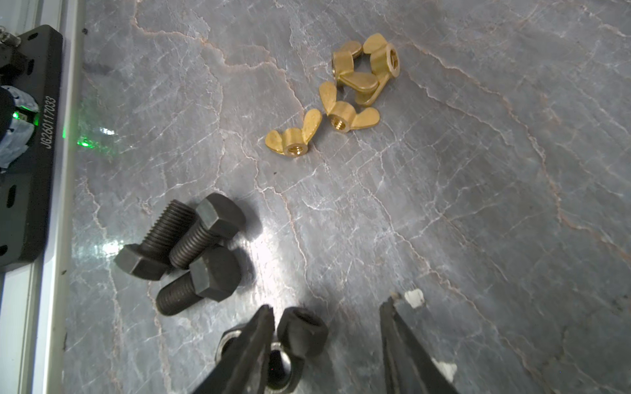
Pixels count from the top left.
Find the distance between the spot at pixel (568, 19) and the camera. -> That's 134 mm.
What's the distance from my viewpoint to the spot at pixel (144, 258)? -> Approximately 115 mm.
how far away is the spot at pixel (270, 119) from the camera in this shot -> The camera is 150 mm from the spot at pixel (270, 119).
